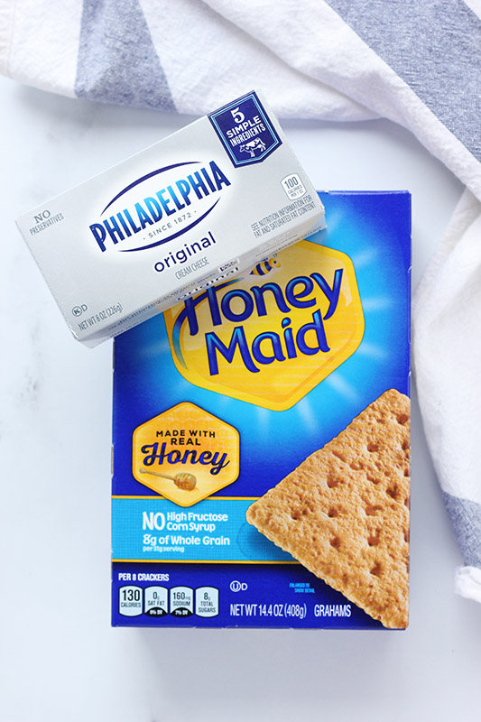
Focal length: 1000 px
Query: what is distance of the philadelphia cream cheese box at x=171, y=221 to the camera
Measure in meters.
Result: 0.436
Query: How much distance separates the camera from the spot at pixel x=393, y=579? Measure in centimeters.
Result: 46.7
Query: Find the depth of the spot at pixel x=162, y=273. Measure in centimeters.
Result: 43.8
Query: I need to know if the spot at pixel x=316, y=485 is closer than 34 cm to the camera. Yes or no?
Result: no
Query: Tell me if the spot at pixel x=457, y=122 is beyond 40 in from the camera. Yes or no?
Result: no
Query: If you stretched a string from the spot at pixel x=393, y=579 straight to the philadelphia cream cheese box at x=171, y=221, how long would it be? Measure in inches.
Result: 7.7
